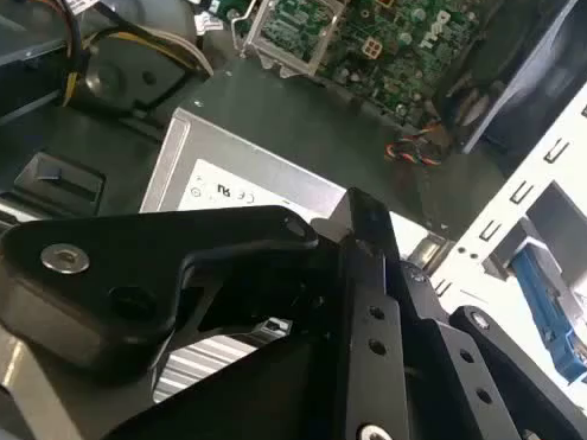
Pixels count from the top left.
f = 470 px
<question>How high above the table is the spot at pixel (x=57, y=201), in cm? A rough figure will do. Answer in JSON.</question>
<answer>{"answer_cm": 15}</answer>
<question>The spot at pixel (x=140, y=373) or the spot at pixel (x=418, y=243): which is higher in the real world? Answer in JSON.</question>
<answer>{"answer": "spot at pixel (x=140, y=373)"}</answer>
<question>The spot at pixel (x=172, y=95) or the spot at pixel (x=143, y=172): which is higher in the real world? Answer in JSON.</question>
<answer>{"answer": "spot at pixel (x=143, y=172)"}</answer>
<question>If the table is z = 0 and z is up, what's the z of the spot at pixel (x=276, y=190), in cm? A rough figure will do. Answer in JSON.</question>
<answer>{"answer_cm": 15}</answer>
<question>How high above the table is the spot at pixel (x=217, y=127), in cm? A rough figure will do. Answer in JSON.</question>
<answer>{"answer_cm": 15}</answer>
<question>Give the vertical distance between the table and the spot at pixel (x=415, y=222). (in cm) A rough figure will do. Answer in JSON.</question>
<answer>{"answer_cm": 15}</answer>
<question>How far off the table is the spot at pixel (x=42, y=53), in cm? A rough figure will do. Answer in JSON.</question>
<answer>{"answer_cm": 7}</answer>
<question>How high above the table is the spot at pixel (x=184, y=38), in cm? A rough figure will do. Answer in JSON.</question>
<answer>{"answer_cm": 0}</answer>
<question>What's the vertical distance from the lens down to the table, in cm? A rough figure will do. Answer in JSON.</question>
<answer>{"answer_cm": 34}</answer>
